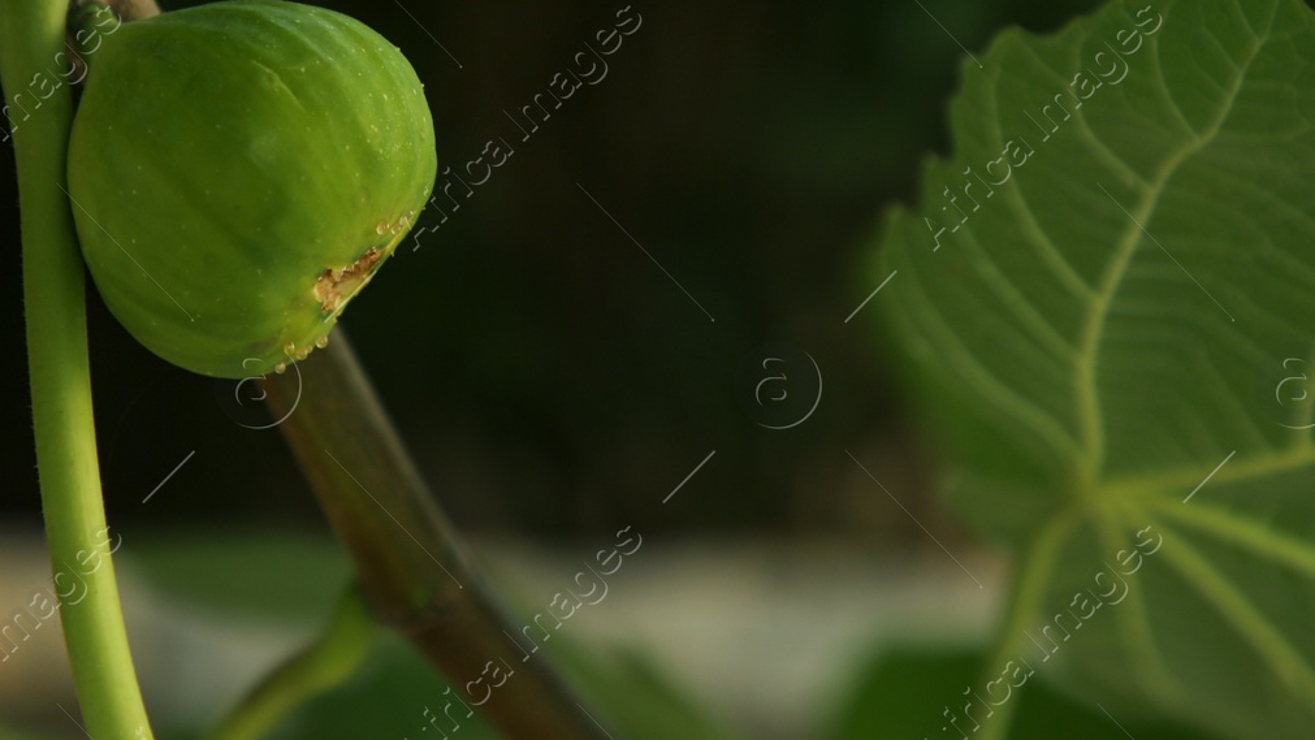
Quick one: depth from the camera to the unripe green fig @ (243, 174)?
The unripe green fig @ (243, 174) lies at roughly 8.8 inches from the camera.
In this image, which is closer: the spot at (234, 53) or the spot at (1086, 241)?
When the spot at (234, 53) and the spot at (1086, 241) are compared by distance to the camera, the closer is the spot at (234, 53).
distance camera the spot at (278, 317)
From where the picture was taken, the spot at (278, 317) is about 8.9 inches away.
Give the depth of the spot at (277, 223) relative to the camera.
Looking through the camera, the spot at (277, 223) is about 8.9 inches away.
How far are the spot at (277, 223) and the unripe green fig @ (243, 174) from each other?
The distance of the spot at (277, 223) from the unripe green fig @ (243, 174) is about 0.2 inches.
